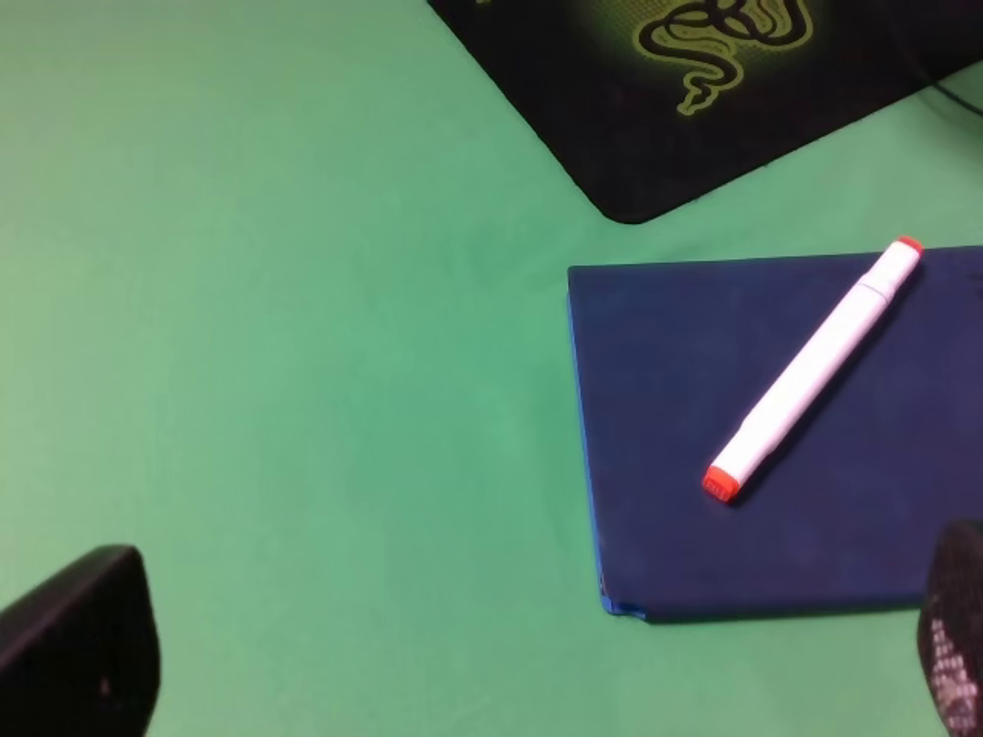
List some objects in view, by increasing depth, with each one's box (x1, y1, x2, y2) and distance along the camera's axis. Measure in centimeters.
dark blue book: [568, 247, 983, 620], 36.5 cm
white and red marker: [703, 238, 923, 502], 37.6 cm
black mouse pad: [430, 0, 983, 223], 49.7 cm

